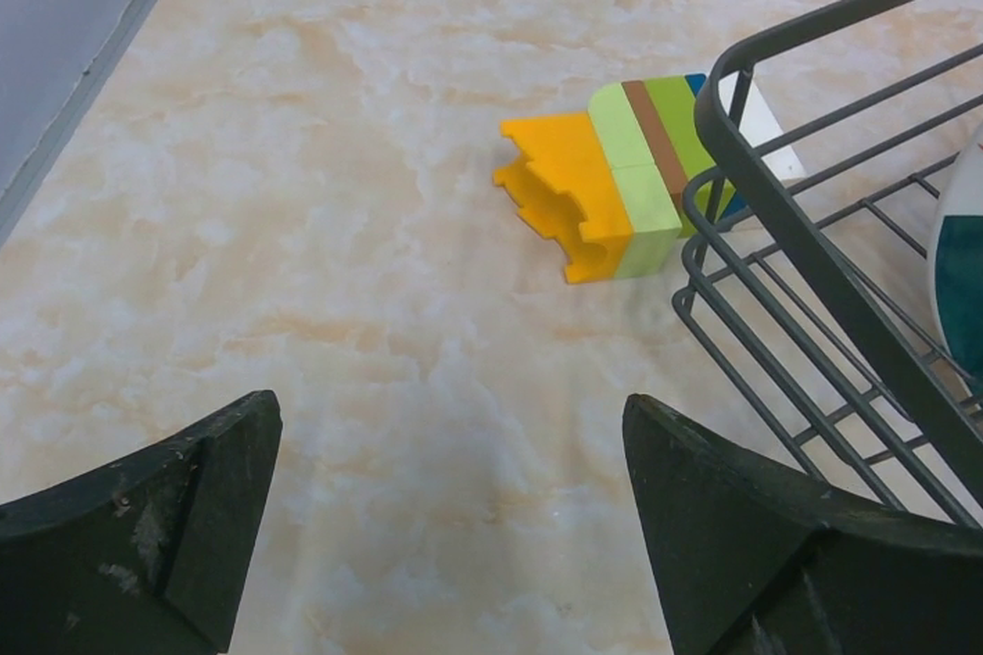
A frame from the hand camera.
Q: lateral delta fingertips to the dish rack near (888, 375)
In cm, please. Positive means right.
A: +8.7
